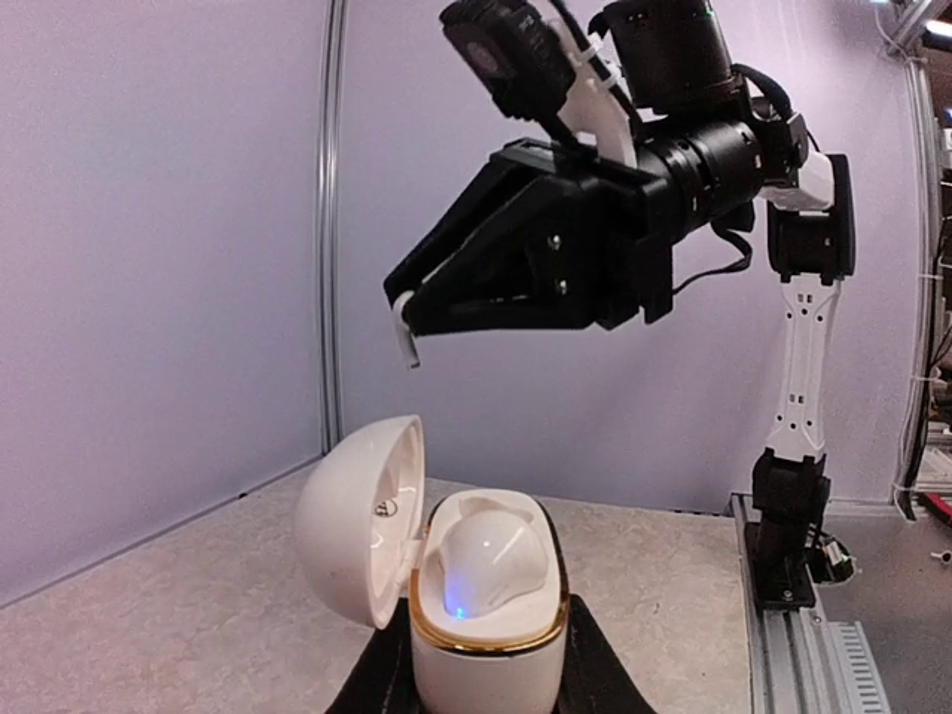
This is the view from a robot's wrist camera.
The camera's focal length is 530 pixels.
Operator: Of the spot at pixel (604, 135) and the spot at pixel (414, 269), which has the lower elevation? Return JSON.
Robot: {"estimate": "spot at pixel (414, 269)"}
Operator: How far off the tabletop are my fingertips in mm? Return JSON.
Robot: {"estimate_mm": 264}
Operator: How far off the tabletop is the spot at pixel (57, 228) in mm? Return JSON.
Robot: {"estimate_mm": 407}
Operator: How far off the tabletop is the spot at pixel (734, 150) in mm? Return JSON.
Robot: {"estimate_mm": 396}
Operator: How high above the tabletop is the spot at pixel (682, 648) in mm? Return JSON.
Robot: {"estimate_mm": 0}
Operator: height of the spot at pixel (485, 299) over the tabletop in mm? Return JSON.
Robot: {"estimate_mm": 319}
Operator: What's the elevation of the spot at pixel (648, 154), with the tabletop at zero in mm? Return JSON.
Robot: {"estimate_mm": 385}
